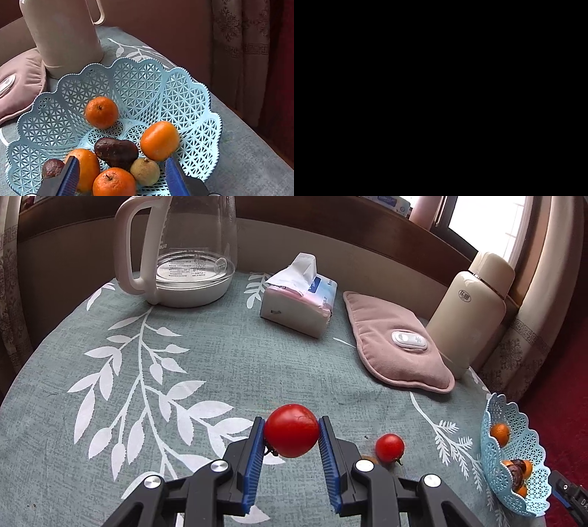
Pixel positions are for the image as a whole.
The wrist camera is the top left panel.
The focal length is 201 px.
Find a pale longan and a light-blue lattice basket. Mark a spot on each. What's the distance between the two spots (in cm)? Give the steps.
Pale longan: pixel (145, 171), depth ≈ 17.3 cm
Light-blue lattice basket: pixel (188, 99), depth ≈ 20.8 cm
Offset in the image plane ≈ 8.4 cm
Depth offset = 20.8 - 17.3 = 3.5 cm
Total distance = sqrt(offset in the image plane^2 + depth offset^2) = sqrt(8.4^2 + 3.5^2) = 9.1 cm
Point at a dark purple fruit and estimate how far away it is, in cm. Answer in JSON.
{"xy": [117, 151], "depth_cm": 18.2}
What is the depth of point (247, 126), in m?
0.209
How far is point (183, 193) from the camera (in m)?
0.082
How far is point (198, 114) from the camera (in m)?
0.191
